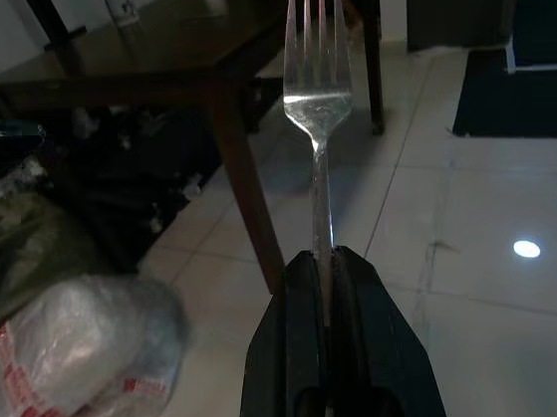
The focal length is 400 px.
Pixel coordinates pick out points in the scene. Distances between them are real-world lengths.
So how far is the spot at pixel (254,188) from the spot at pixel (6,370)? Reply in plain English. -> Straight-line distance, the spot at pixel (254,188) to the spot at pixel (6,370): 604 millimeters.
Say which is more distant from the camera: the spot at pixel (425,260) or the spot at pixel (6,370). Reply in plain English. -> As for the spot at pixel (425,260) and the spot at pixel (6,370), the farther away is the spot at pixel (425,260).
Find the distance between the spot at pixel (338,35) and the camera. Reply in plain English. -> In camera coordinates, the spot at pixel (338,35) has a depth of 144 millimeters.
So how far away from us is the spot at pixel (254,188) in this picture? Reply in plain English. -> The camera depth at the spot at pixel (254,188) is 766 millimeters.
